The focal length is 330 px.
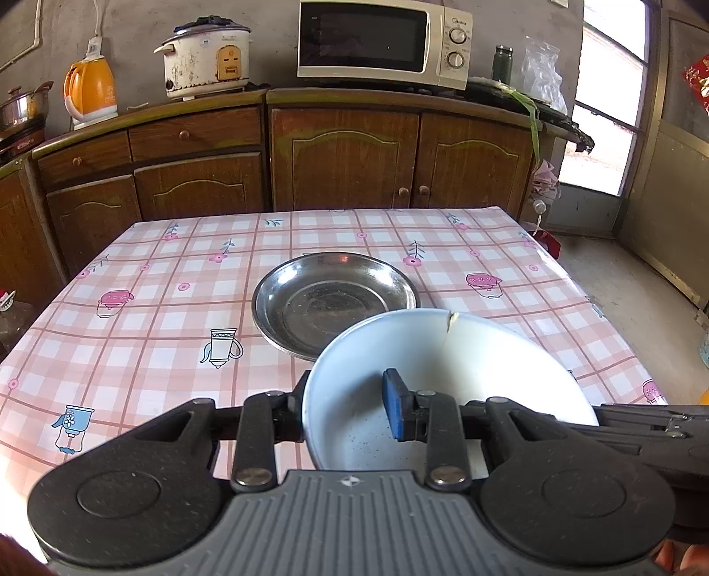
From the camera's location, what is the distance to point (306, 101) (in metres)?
0.659

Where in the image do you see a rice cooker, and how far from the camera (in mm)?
(204,58), 644 mm

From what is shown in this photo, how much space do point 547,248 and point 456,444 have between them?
1.379 meters

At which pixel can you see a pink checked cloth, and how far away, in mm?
(132, 332), 376 mm

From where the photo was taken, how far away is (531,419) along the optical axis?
0.078 meters

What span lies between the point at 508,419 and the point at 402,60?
88.8 cm

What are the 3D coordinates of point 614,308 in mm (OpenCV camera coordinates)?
(1223, 30, 1177)

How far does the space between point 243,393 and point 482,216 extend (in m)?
0.631

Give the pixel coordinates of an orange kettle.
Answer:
(90, 92)

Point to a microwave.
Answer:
(380, 42)

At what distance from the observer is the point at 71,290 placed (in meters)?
0.409

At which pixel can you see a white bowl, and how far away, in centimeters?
(443, 354), 16.6 centimeters

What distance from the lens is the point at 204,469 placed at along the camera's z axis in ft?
0.188

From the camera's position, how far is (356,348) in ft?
0.477

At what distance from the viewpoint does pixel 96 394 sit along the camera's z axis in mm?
294

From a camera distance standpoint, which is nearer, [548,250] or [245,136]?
[245,136]

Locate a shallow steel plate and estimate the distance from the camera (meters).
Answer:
[333, 301], 0.445 meters

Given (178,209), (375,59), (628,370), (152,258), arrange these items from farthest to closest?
(178,209) > (375,59) > (152,258) > (628,370)

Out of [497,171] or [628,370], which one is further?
[497,171]

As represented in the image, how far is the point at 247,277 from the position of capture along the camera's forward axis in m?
0.485

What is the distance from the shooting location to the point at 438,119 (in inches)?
28.43

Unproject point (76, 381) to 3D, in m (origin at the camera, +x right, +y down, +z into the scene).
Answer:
(-0.346, 0.099, 0.297)

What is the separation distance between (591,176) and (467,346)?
7.110ft
